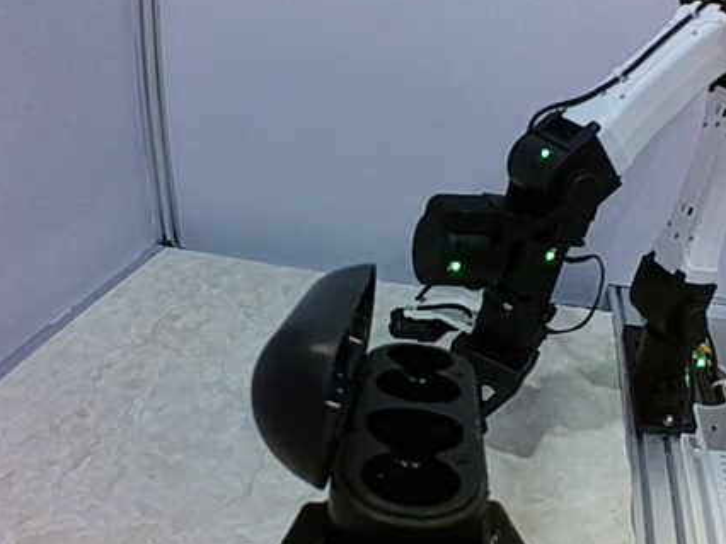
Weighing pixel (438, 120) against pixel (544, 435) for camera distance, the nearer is pixel (544, 435).
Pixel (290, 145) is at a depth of 33.6in.
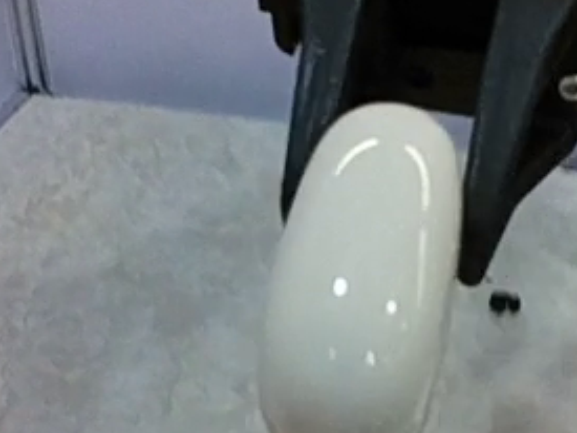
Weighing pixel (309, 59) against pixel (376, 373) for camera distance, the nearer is pixel (376, 373).
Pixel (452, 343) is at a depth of 22.2in.
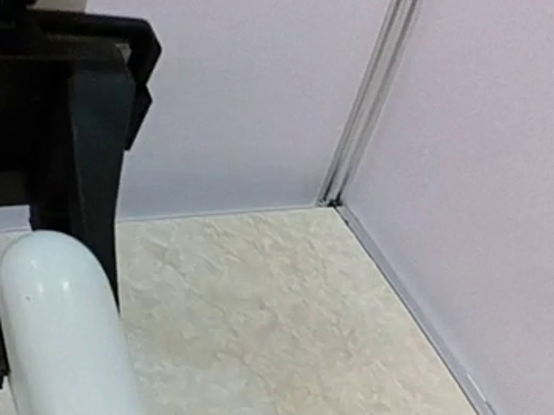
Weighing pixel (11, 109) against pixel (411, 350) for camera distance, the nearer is pixel (11, 109).
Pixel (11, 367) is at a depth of 3.7in.
